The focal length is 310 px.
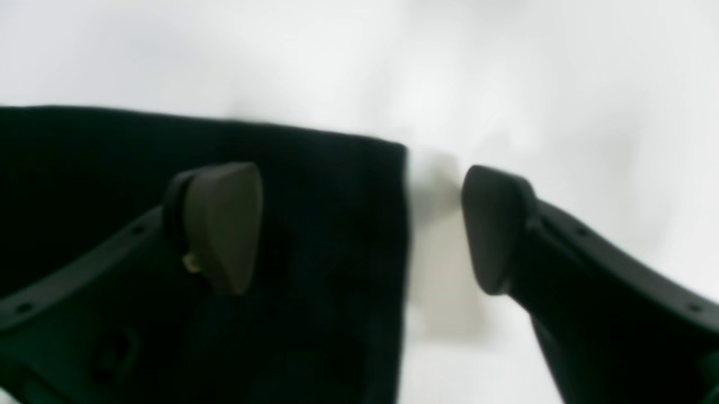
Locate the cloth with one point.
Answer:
(112,169)

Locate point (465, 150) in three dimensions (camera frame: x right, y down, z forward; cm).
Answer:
(4.8, -2.4, 13.9)

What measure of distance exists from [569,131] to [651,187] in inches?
1.75

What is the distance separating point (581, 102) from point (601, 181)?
3.7 cm

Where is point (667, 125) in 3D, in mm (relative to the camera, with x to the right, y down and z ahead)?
(138, -34, 136)

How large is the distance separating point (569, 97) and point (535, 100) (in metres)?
0.015

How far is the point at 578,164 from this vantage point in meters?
0.138

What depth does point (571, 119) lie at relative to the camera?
13.8 centimetres

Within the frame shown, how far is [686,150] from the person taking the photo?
13.6 centimetres

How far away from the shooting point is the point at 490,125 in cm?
13.9

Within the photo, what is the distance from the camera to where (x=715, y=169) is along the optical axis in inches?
5.34

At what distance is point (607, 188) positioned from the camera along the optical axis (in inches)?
5.41

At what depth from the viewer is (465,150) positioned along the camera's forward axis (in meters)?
0.139

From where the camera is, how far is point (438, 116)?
0.140 metres
